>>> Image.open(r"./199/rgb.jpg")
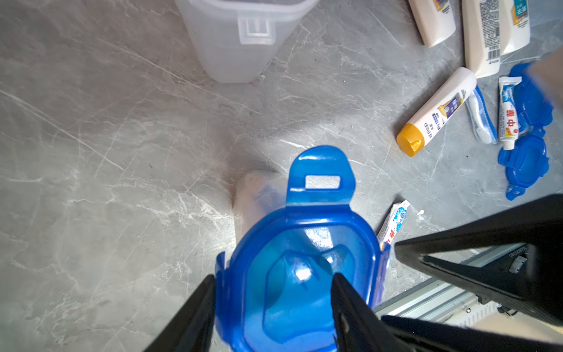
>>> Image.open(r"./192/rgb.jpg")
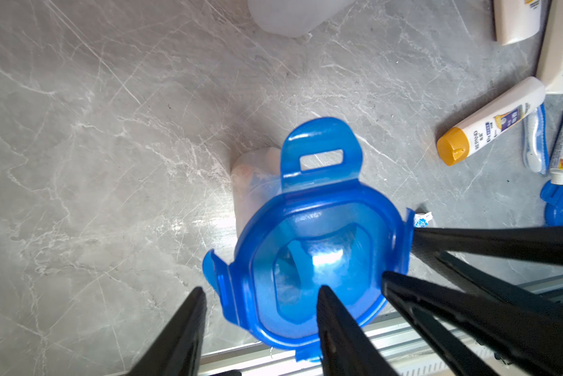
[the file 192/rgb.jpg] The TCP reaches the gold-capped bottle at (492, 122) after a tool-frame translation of 10 inches right, 1 inch up and 7 inches forward.
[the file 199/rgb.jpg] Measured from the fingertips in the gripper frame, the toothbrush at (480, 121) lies 12 inches right, 1 inch up and 9 inches forward.
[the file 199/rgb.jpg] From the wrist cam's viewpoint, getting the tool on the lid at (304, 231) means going up.
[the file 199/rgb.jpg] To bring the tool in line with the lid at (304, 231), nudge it right.
